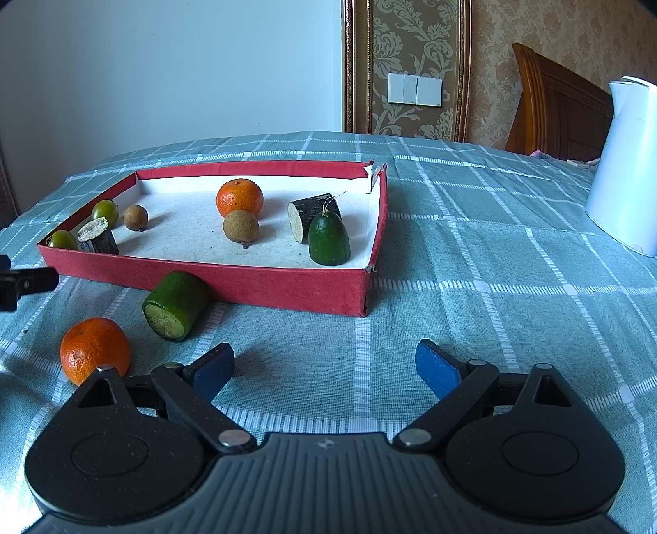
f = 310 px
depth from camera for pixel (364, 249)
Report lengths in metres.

About 0.232m from the camera.

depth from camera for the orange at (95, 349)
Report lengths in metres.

About 0.120m from the camera.

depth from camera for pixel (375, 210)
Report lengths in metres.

About 0.266m from the camera.

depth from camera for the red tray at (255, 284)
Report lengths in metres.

About 0.171m from the camera.

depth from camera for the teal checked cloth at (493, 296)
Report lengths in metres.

About 0.192m from the camera.

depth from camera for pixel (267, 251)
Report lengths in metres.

About 0.237m from the camera.

